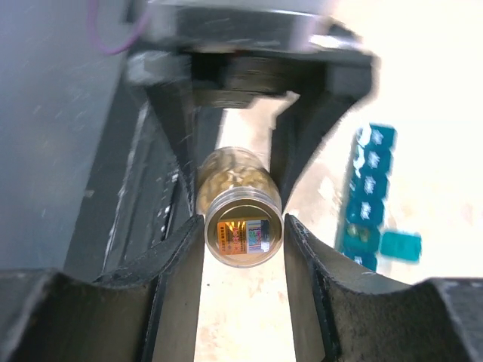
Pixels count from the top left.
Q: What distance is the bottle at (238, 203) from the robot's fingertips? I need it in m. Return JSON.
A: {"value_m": 0.013}
